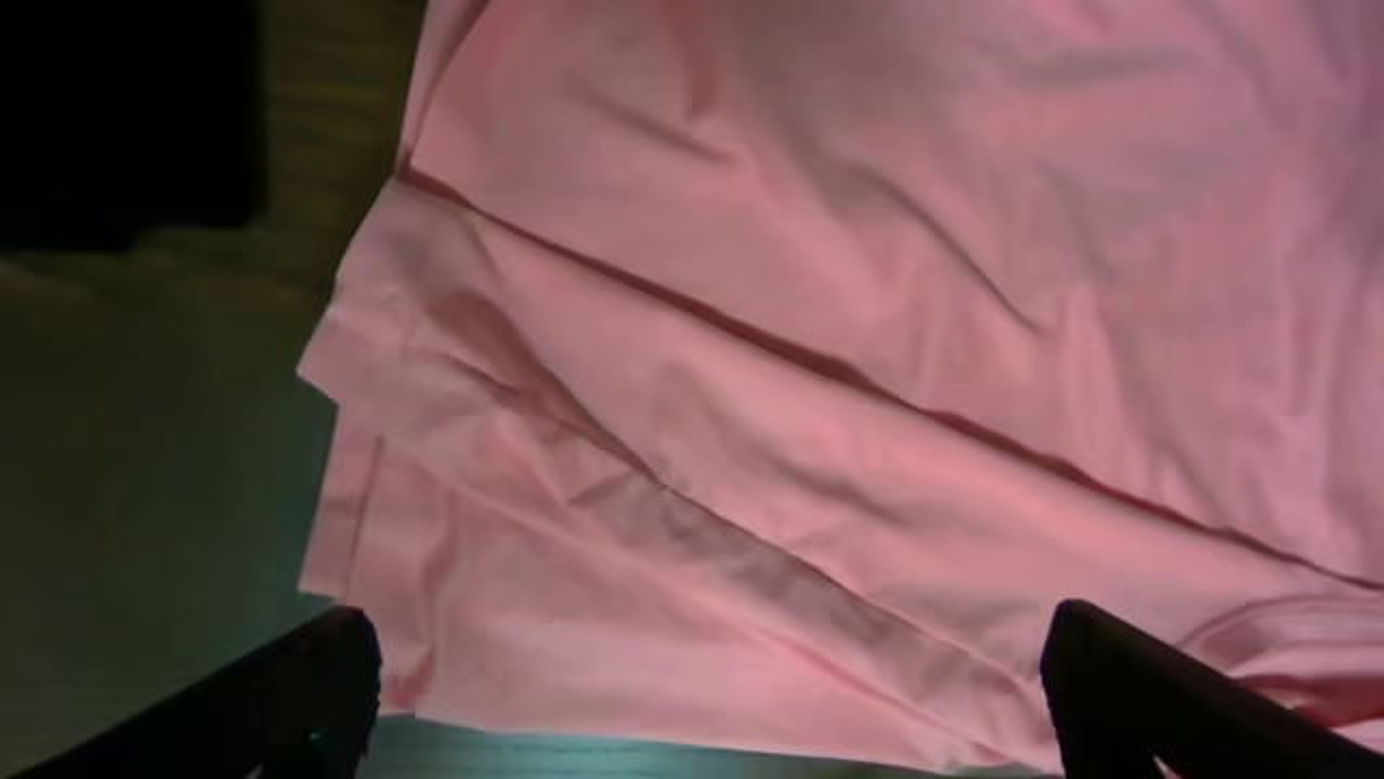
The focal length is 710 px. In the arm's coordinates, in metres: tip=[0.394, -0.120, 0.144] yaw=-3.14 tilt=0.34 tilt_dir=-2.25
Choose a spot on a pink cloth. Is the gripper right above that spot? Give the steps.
Pink cloth: pixel (848, 347)
Going straight down, the gripper lands at: (601, 406)
Offset right in the image ≈ 0.087 m
Offset up in the image ≈ 0.019 m
Image right, in the arm's axes = (cos(yaw), sin(yaw)) = (cos(-3.14), sin(-3.14)) = (-1.000, -0.002)
Image up, in the arm's axes = (-sin(yaw), cos(yaw)) = (0.002, -1.000)
Move = offset right × image right + offset up × image up = 0.087 × (-1.000, -0.002) + 0.019 × (0.002, -1.000) = (-0.087, -0.019) m
Target = tip + move = (0.394, -0.120) + (-0.087, -0.019) = (0.307, -0.139) m
Length of the move = √((-0.087)² + (-0.019)²) = 0.089 m
Lined up (within 0.02 m)? 0.089 ≥ 0.02, so no
